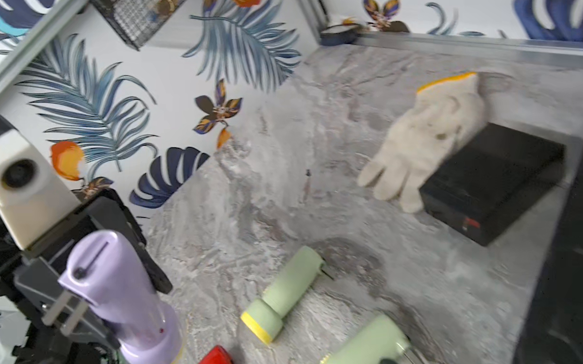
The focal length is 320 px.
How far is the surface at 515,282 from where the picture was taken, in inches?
13.8
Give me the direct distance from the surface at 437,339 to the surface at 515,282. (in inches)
3.3
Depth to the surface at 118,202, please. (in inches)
9.3
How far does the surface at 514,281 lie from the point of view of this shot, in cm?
35.0
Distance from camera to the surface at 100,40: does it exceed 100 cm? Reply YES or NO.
NO
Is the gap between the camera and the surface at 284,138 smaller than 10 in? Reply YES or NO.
NO
